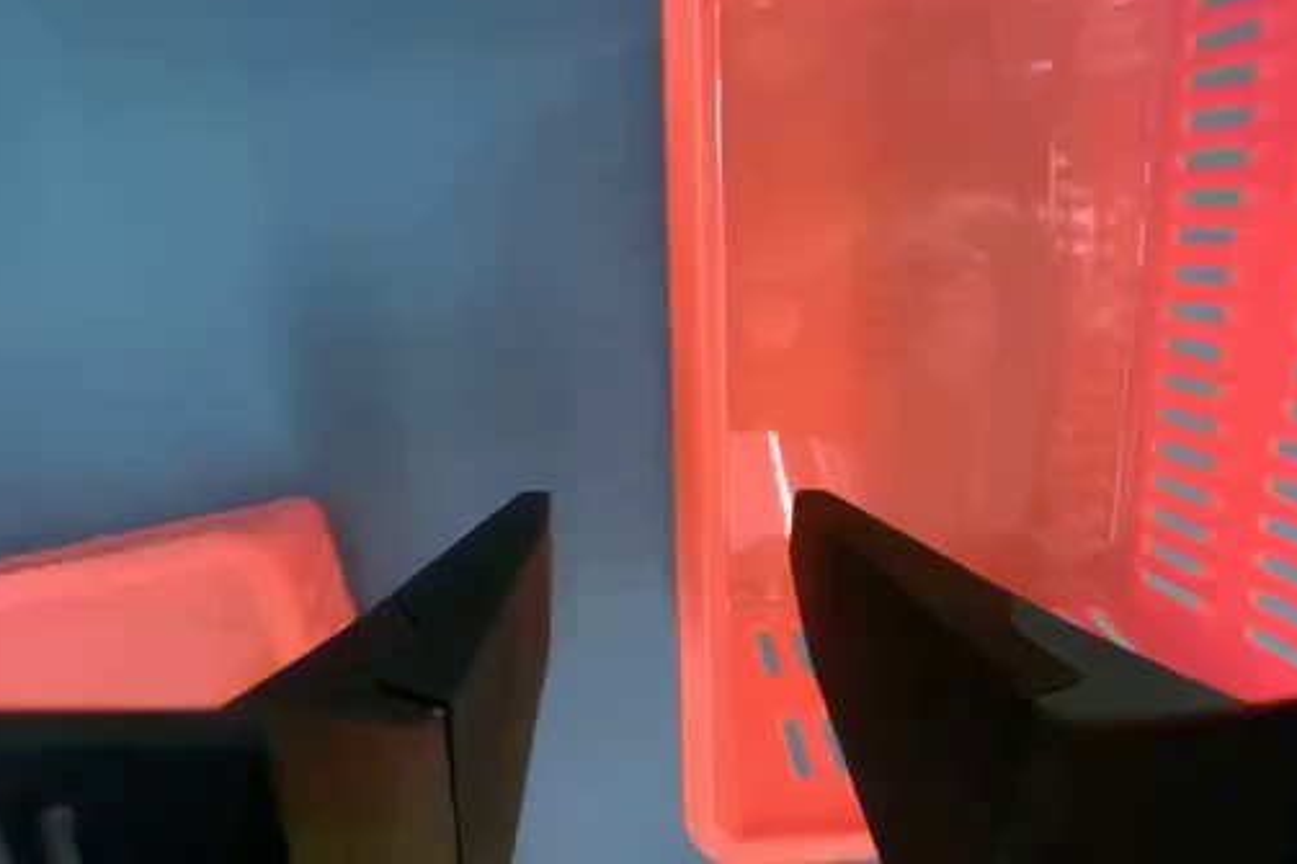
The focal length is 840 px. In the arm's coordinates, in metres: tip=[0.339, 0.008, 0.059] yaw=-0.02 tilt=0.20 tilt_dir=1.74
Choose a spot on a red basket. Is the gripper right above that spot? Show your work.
Red basket: pixel (955, 323)
Going straight down, the gripper lands at: (681, 453)
Gap right in the image ≈ 0.052 m
Gap up in the image ≈ 0.025 m
Image right, in the arm's axes = (cos(yaw), sin(yaw)) = (cos(-0.02), sin(-0.02)) = (1.000, -0.020)
Image up, in the arm's axes = (-sin(yaw), cos(yaw)) = (0.020, 1.000)
Move = gap right · image right + gap up · image up = 0.052 · (1.000, -0.020) + 0.025 · (0.020, 1.000) = (0.052, 0.024) m
New position = tip + move = (0.339, 0.008) + (0.052, 0.024) = (0.391, 0.032) m
Distance to move = √(0.052² + 0.024²) = 0.057 m
Lined up (within 0.02 m)? 0.057 ≥ 0.02, so no
